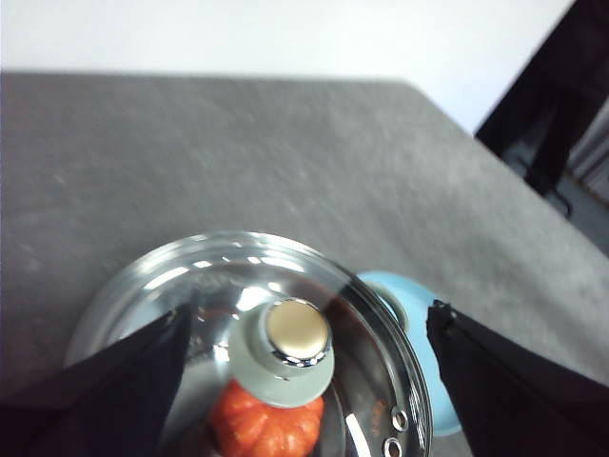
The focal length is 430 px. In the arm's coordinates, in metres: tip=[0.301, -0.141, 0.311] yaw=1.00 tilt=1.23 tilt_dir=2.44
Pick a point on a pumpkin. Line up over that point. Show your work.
Pumpkin: at (267, 427)
Going straight down, the gripper lands: below the picture
Offset right in the picture ≈ 0.032 m
Offset up in the picture ≈ 0.044 m
Picture right, in the arm's axes = (cos(yaw), sin(yaw)) = (cos(1.00), sin(1.00)) = (0.540, 0.841)
Picture up, in the arm's axes = (-sin(yaw), cos(yaw)) = (-0.841, 0.540)
Move = offset right * picture right + offset up * picture up = 0.032 * (0.540, 0.841) + 0.044 * (-0.841, 0.540) = (-0.020, 0.051) m
Target = tip + move = (0.301, -0.141) + (-0.020, 0.051) = (0.281, -0.090) m
Length of the move = sqrt((-0.020)^2 + 0.051^2) = 0.055 m
Lined up to begin with (within 0.02 m)? 0.055 >= 0.02, so no
